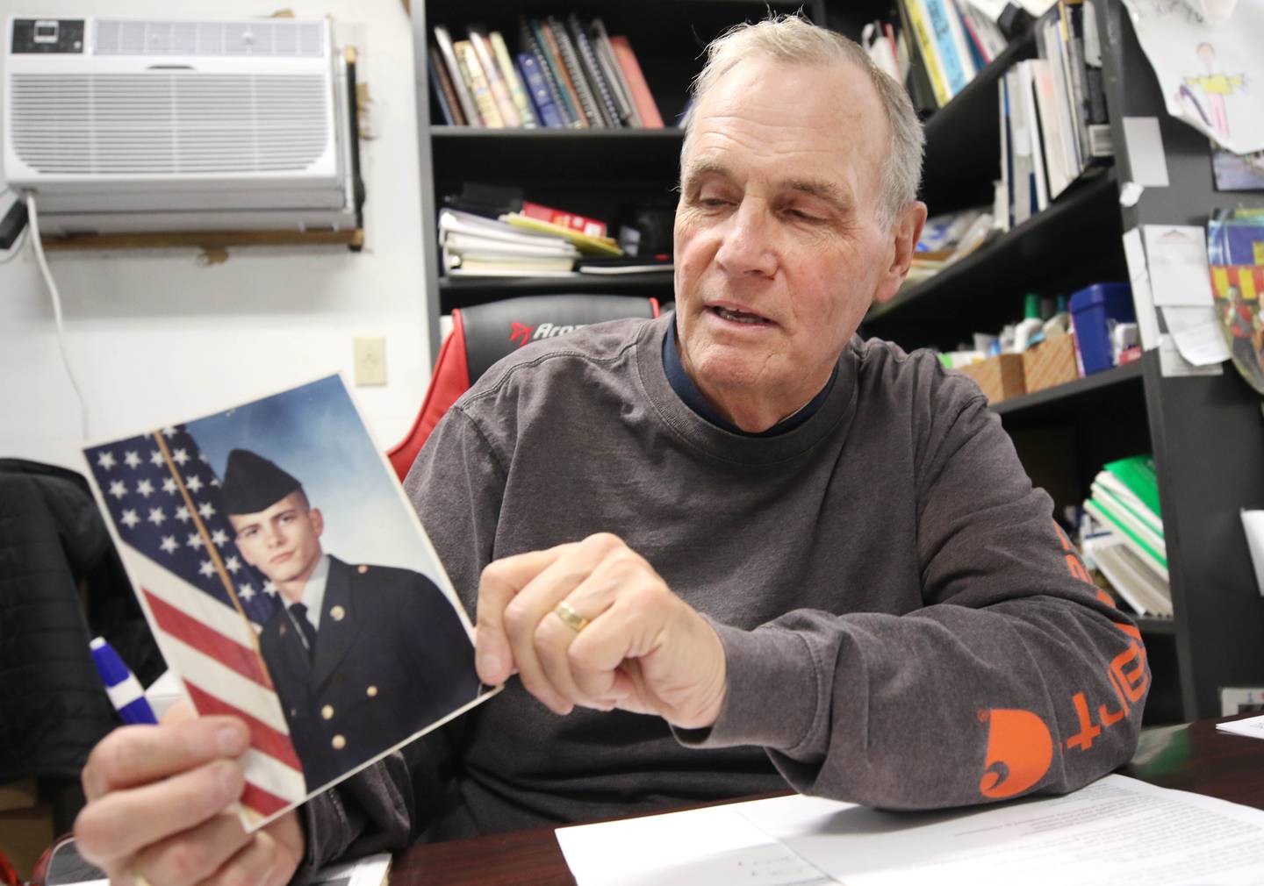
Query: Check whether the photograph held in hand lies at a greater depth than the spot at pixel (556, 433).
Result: nope
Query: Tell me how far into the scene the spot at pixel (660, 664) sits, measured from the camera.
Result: 79.4 cm
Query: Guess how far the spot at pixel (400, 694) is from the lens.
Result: 77.5 cm
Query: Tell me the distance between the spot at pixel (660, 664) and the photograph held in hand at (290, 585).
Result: 24.5 cm
